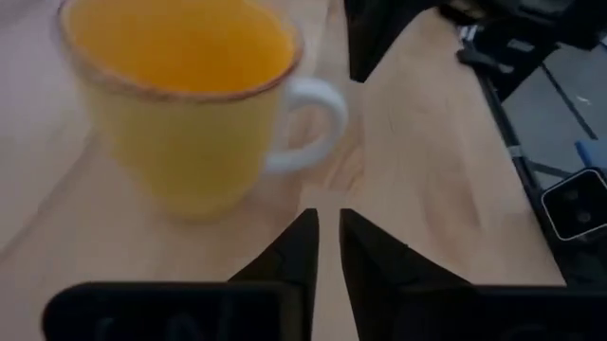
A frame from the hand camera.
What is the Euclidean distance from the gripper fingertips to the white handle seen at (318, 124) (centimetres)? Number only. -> 15.8
